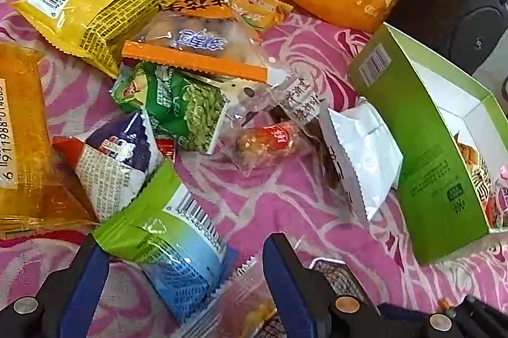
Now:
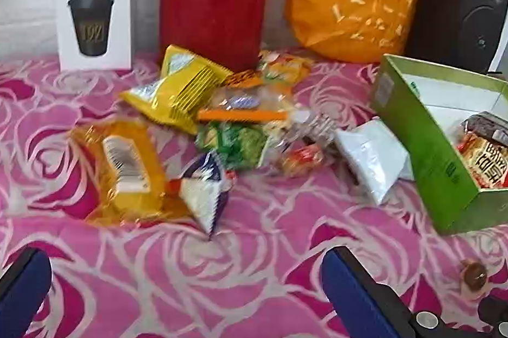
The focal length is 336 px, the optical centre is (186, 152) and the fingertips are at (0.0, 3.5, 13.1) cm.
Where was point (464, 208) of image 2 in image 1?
[466, 243]
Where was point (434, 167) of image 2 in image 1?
[432, 181]
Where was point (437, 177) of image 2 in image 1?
[432, 194]
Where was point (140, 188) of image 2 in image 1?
out of view
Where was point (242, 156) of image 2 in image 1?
[185, 128]
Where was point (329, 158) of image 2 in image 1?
[306, 145]
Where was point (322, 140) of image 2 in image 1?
[297, 117]
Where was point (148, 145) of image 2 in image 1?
[34, 91]
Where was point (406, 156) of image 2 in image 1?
[400, 160]
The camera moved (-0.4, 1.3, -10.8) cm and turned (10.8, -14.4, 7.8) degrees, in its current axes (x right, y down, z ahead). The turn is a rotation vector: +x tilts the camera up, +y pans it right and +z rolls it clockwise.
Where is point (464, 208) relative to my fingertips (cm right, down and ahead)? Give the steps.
Same point in image 1: (466, 243)
Lens distortion: too large to triangulate
Depth by eye ≈ 20.8 cm
Right of the camera ≈ 23.4 cm
Down from the camera ≈ 4.7 cm
From the fingertips = (right, down, depth) - fingertips = (23.4, 4.7, 20.8) - (0.0, 3.5, 13.1) = (23.4, 1.2, 7.7) cm
Would the fingertips close on that exact spot? no
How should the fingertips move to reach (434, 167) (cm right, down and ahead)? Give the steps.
Same point in image 1: (432, 181)
Lens distortion: large, but it mostly cancels out here
Without the rotation = (432, 181) rotated by (-10.8, 14.4, -7.8) degrees = (614, 212)
Shift in x = 614 - 434 = 180 px
Pixels from centre = 614 - 186 = 428 px
Depth = (focal length · move right - pixels from centre · move ahead) / shift = (336 · (-0.4) - 428 · (-10.8)) / 180 = (-134.4 - (-4622.4)) / 180 = 4488 / 180 = 24.9 cm
Right of the camera ≈ 23.0 cm
Down from the camera ≈ 1.3 cm
From the fingertips = (right, down, depth) - fingertips = (23.0, 1.3, 24.9) - (0.0, 3.5, 13.1) = (23.0, -2.2, 11.8) cm
Would the fingertips close on that exact spot? no
